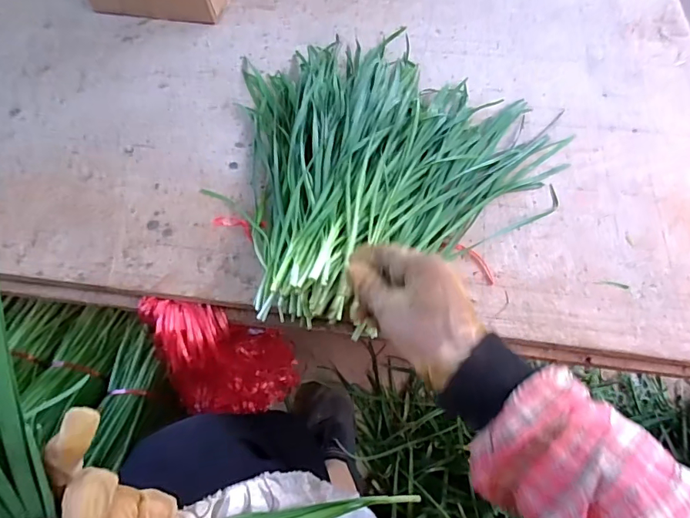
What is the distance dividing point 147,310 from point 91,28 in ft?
1.808

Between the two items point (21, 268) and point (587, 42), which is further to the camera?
point (587, 42)

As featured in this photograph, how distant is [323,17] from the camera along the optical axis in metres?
0.744

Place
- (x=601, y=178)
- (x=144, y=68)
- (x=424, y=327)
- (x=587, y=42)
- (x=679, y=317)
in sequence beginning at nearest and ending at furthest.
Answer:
(x=424, y=327) → (x=679, y=317) → (x=601, y=178) → (x=587, y=42) → (x=144, y=68)

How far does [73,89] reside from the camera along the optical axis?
0.693 metres

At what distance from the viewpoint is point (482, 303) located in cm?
43.5

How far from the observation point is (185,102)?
0.650 metres

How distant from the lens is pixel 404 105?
54.4 cm

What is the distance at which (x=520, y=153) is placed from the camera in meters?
0.533

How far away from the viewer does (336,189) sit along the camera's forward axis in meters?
0.446

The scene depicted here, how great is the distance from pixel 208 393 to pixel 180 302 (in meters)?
0.106

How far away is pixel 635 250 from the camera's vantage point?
1.472 ft

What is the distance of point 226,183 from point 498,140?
34.5cm

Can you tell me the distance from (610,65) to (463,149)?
0.286 metres

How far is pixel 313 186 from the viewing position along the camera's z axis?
1.505 ft

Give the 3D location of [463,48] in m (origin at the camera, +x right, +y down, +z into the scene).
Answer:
(0.184, -0.324, 0.669)

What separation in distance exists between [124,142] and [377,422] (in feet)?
1.836

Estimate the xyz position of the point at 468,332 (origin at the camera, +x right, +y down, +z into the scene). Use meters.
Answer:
(0.077, 0.046, 0.270)

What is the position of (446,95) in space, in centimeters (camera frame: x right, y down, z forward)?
(14.1, -22.7, 60.5)

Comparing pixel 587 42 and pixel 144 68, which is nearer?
pixel 587 42

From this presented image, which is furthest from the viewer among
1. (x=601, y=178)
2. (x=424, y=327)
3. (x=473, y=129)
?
(x=473, y=129)

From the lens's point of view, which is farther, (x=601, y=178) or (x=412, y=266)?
(x=601, y=178)

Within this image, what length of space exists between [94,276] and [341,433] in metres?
0.418
